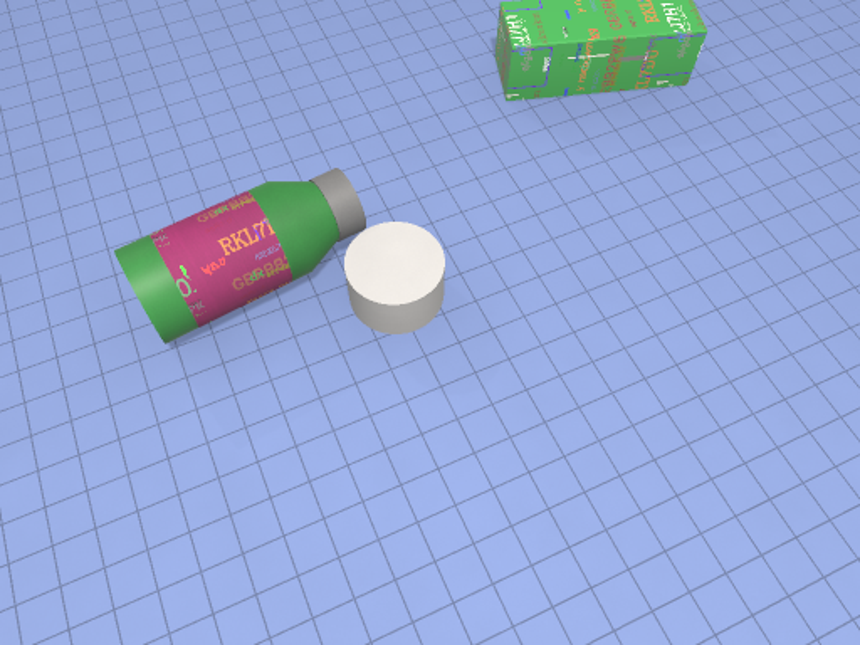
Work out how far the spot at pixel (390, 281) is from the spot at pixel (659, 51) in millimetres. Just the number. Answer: 192
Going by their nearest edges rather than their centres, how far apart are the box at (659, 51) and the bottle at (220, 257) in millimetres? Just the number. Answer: 110
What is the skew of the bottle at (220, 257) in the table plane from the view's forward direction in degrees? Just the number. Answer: 58
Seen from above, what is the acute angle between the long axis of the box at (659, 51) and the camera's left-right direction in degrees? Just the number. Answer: 7
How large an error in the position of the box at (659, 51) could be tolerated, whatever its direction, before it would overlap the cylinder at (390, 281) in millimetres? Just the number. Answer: 111
